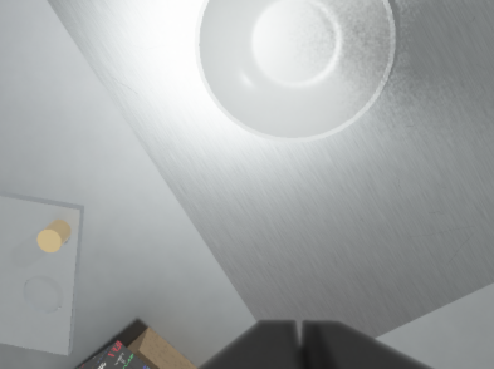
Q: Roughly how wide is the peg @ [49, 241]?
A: 2 cm
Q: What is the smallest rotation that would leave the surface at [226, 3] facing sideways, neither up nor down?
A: 42 degrees
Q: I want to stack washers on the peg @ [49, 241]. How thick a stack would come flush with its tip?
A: 2 cm
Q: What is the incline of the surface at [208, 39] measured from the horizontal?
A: 56 degrees
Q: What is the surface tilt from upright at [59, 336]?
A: 90 degrees
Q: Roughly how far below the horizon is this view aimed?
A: 72 degrees
